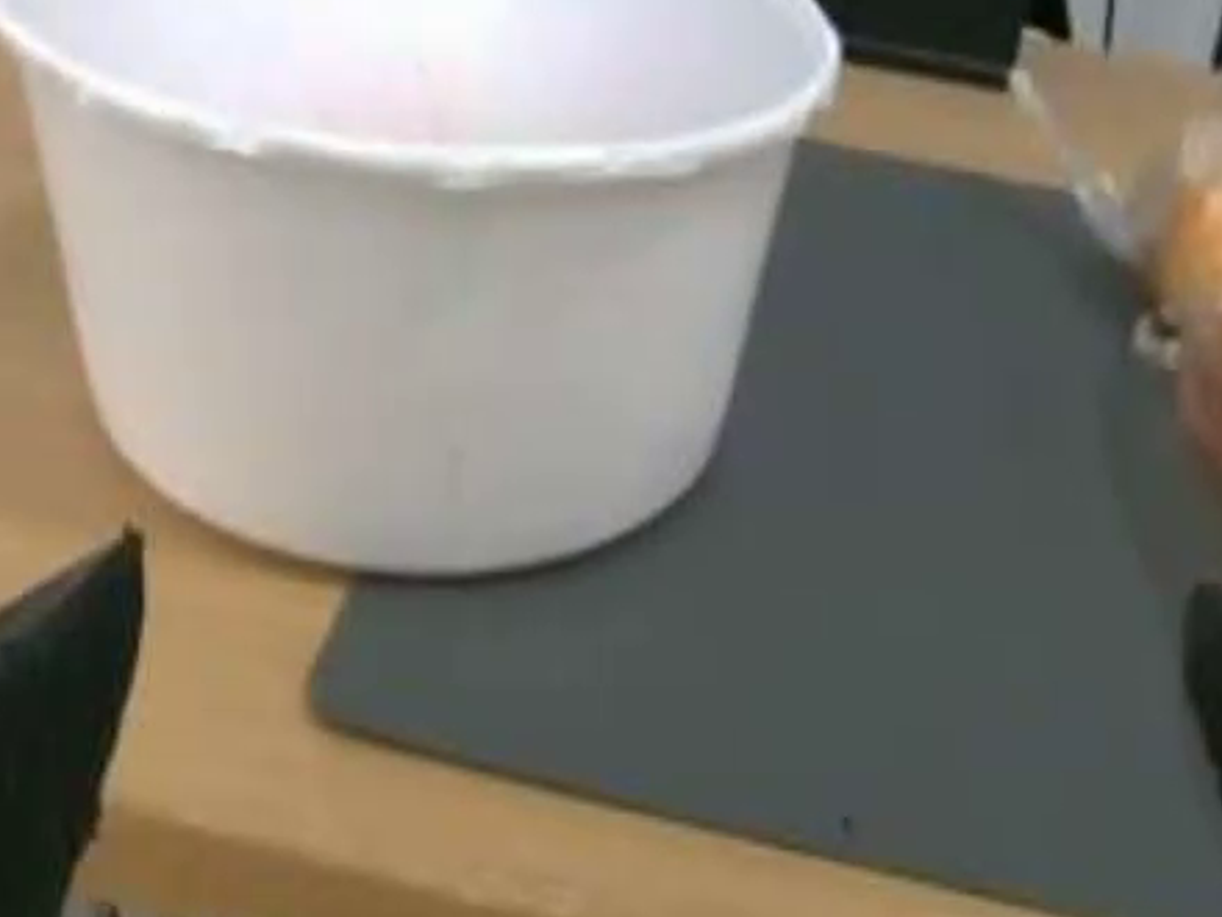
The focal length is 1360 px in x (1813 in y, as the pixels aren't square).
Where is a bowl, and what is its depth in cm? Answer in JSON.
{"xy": [417, 212], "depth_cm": 30.0}
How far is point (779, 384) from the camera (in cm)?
44.6
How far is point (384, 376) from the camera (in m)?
0.33
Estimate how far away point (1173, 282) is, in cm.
48.7
